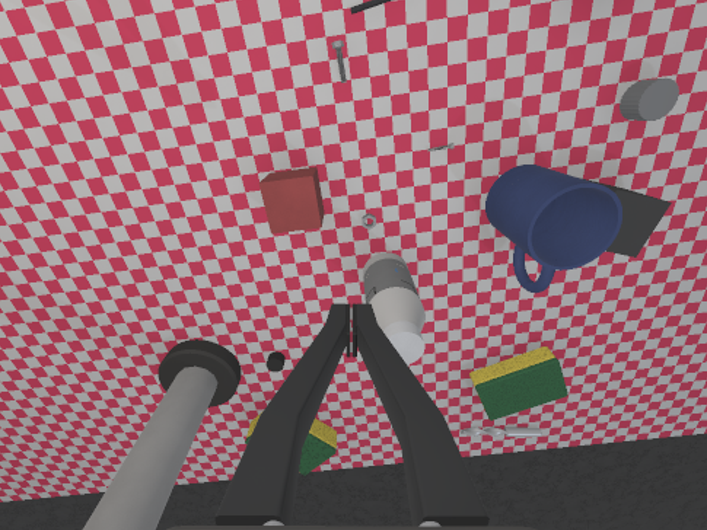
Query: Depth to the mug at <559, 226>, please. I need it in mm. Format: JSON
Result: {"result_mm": 298}
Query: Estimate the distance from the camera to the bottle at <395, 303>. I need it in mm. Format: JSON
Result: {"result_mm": 254}
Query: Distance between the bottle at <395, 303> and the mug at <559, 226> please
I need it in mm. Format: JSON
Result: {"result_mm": 171}
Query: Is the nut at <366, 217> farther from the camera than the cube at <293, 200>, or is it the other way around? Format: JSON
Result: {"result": "nut"}
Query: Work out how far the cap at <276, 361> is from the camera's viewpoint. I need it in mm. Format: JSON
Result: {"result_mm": 376}
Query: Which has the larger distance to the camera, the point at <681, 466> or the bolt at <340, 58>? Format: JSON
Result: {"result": "point at <681, 466>"}
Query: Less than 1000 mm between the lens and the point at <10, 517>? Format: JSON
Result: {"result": false}
